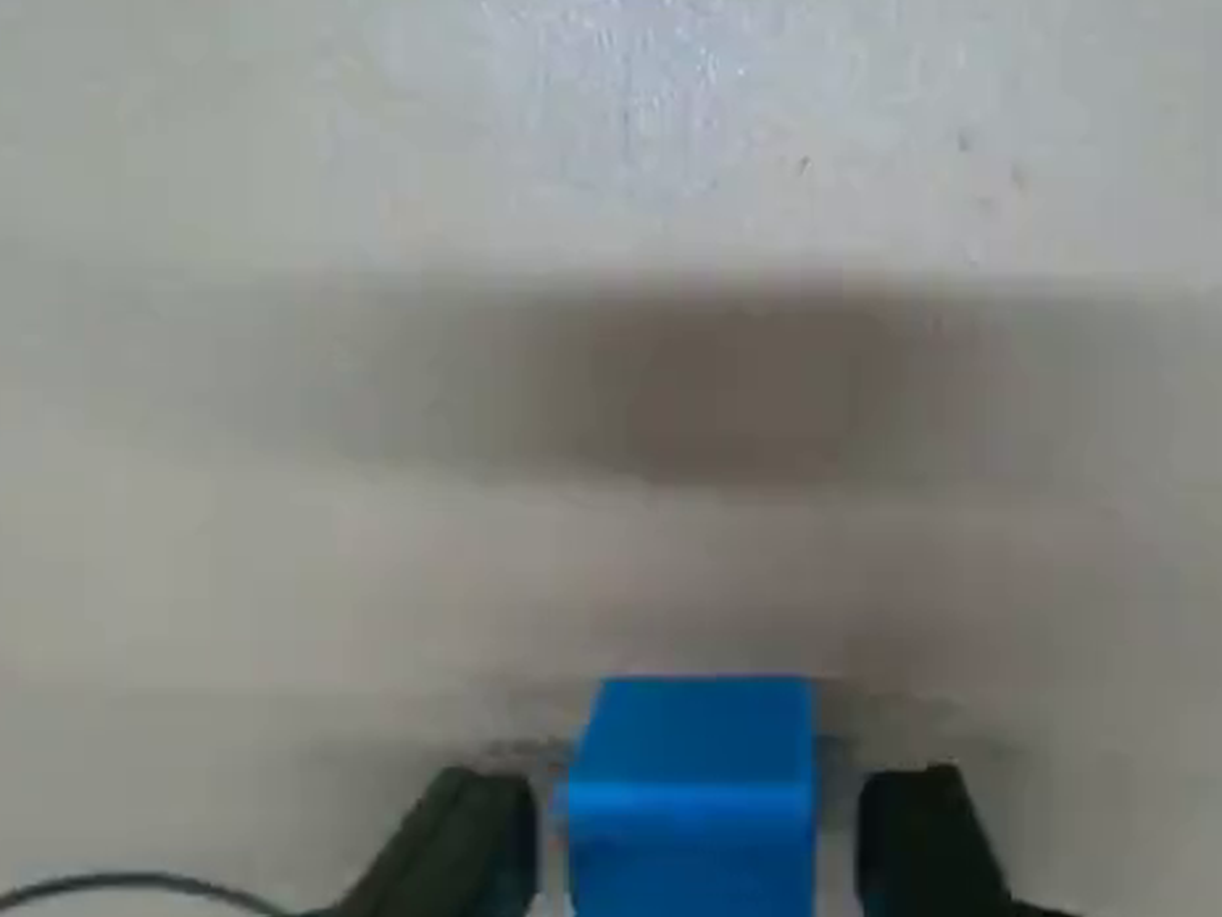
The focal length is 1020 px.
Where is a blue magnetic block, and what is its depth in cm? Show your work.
Location: (693, 836)
Edge pixels: (567, 837), (815, 837)
Span in the image = 815 - 567 = 248 px
Physical span: about 3.4 cm
Depth = focal length * physical span / span in the image = 1020 * 3.4 / 248 = 14.0 cm
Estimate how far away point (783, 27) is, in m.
0.144
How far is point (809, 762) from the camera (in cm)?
14.7
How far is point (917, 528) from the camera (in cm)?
16.2
